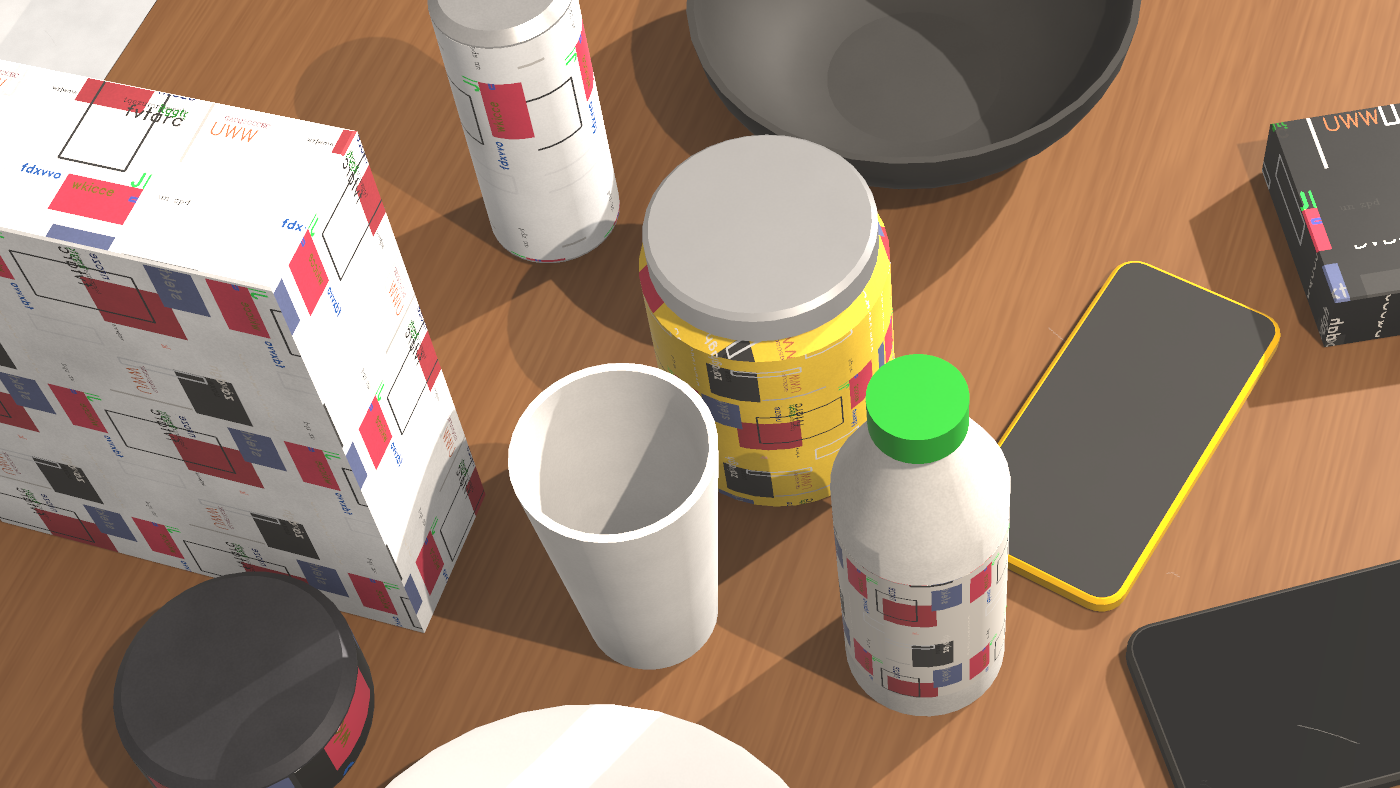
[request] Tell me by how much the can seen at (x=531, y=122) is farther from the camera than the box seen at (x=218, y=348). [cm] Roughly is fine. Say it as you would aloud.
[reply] Fifteen centimetres
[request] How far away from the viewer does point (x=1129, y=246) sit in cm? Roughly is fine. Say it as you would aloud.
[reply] Eighty-four centimetres
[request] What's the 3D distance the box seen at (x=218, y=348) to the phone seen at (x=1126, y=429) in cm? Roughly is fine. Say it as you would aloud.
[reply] Thirty-three centimetres
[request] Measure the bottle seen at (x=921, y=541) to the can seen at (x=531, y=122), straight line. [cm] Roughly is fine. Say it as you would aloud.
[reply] Twenty-four centimetres
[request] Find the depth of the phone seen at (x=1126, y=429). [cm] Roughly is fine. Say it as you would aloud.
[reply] Seventy-nine centimetres
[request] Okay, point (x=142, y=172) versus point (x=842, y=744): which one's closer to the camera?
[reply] Point (x=142, y=172)
